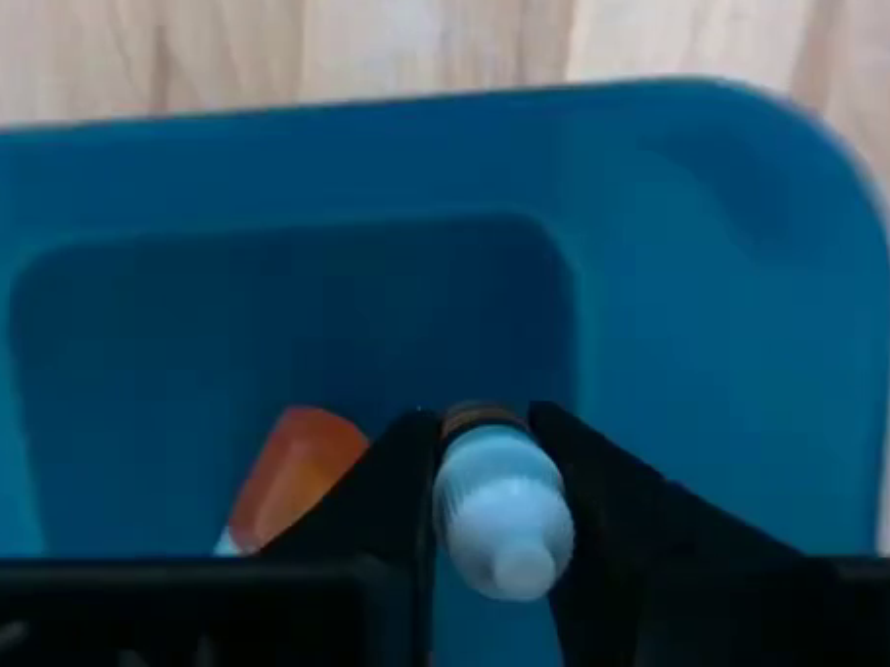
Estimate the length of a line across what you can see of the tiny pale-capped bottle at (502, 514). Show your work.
Real size ≈ 2.2 cm
Edges: (478, 424), (525, 600)
Size in the image = sqrt((525 - 478)^2 + (600 - 424)^2) = 182 px
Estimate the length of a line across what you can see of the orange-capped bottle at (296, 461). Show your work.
Real size ≈ 3.3 cm
Edges: (228, 534), (340, 416)
Size in the image = sqrt((340 - 228)^2 + (534 - 416)^2) = 163 px
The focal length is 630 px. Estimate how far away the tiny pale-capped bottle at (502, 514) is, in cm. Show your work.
Distance from the camera = focal length * real size / size in the image = 630 * 2.2 / 182 = 7.6 cm
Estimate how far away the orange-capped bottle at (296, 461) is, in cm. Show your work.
Distance from the camera = focal length * real size / size in the image = 630 * 3.3 / 163 = 12.8 cm
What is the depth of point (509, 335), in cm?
12.9
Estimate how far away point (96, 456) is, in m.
0.14
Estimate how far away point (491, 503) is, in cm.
7.5
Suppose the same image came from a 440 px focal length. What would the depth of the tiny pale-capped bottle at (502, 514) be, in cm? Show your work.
Distance from the camera = focal length * real size / size in the image = 440 * 2.2 / 182 = 5.3 cm
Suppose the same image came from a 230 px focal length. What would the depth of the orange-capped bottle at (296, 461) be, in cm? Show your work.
Distance from the camera = focal length * real size / size in the image = 230 * 3.3 / 163 = 4.7 cm
